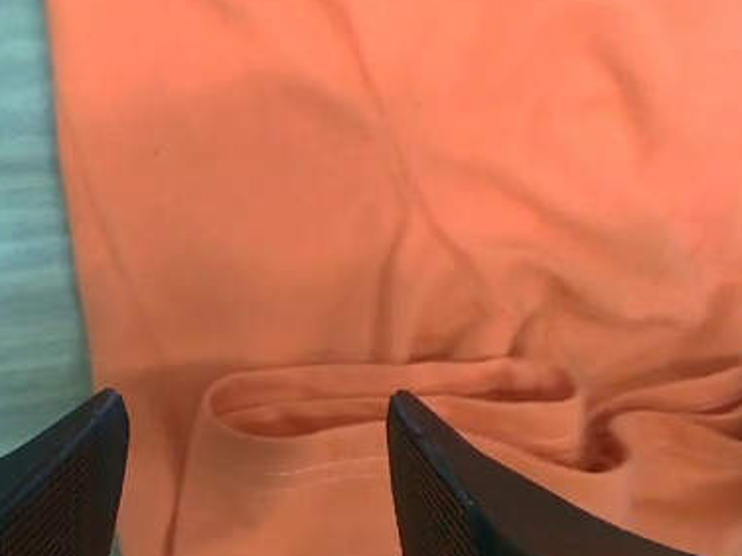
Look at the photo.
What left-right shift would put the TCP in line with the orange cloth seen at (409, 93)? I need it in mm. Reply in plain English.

The off-center distance of the orange cloth seen at (409, 93) from the gripper centerline is 38 millimeters right.

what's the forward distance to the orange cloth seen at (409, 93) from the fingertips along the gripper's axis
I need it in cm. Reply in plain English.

The fingertips would draw level with the orange cloth seen at (409, 93) after a forward move of 8.7 centimeters.

